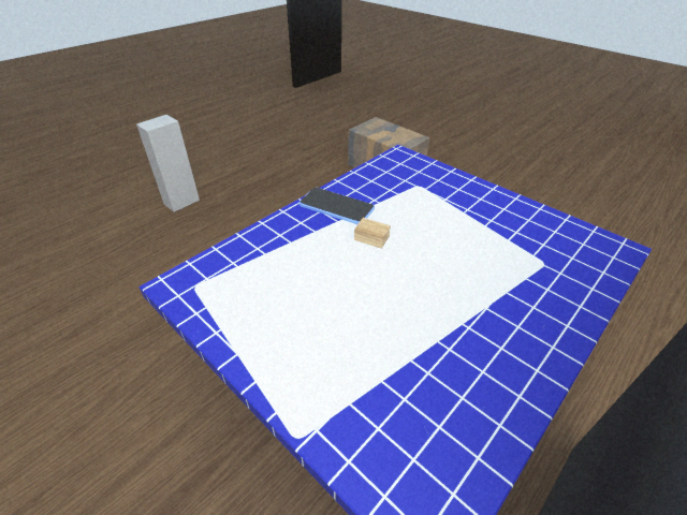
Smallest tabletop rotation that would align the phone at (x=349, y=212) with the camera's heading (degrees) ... 63°
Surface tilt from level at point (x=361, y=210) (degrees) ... 1°
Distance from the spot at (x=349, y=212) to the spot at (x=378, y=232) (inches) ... 3.9 inches
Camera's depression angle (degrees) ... 42°
